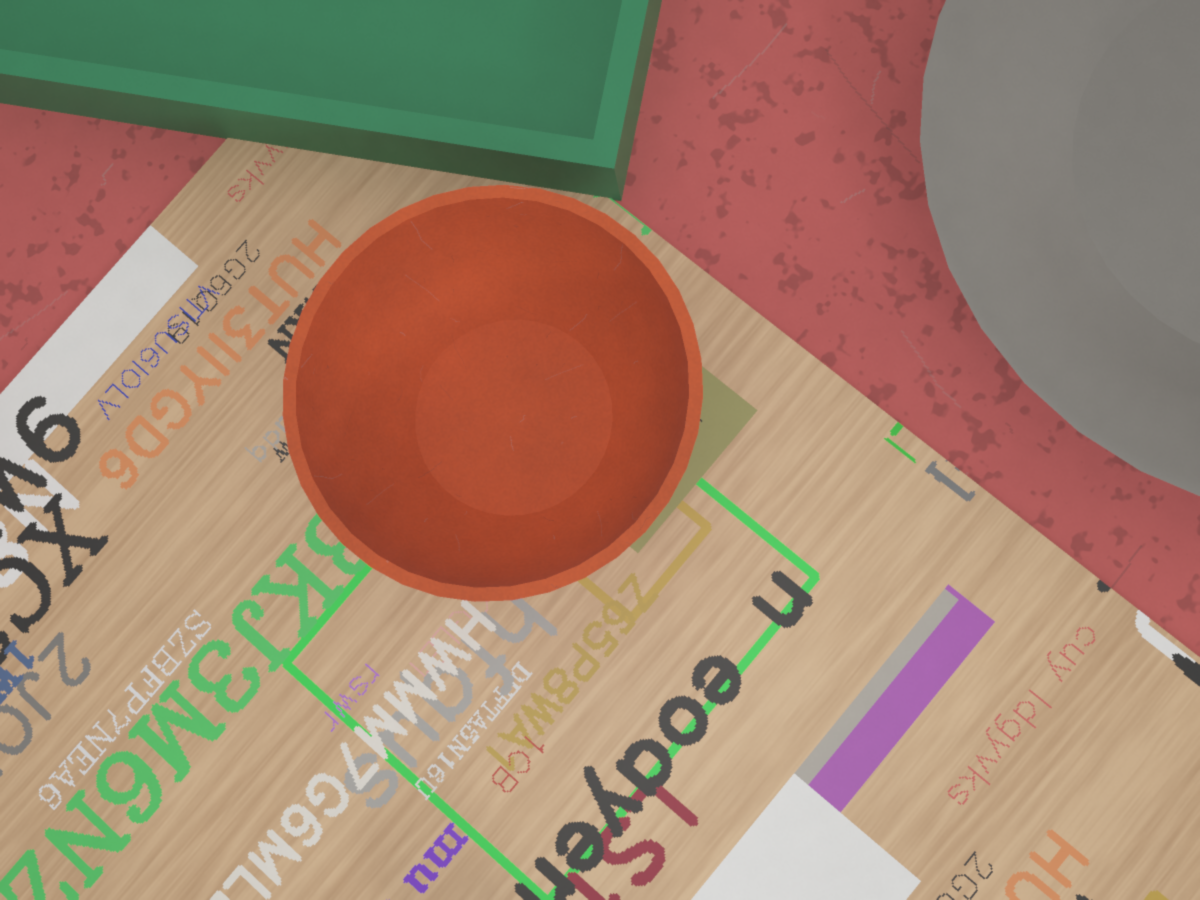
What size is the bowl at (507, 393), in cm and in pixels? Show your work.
Actual size ≈ 9.2 cm
Edges: (283, 393), (702, 393)
Size in pixels = 702 - 283 = 419 px
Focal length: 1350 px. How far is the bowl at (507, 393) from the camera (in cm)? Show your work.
Depth = focal length * actual size / size in pixels = 1350 * 9.2 / 419 = 29.6 cm
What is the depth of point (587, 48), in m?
0.343
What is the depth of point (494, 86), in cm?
34.3
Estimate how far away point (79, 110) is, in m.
0.352
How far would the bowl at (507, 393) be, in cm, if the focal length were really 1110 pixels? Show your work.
Depth = focal length * actual size / size in pixels = 1110 * 9.2 / 419 = 24.4 cm
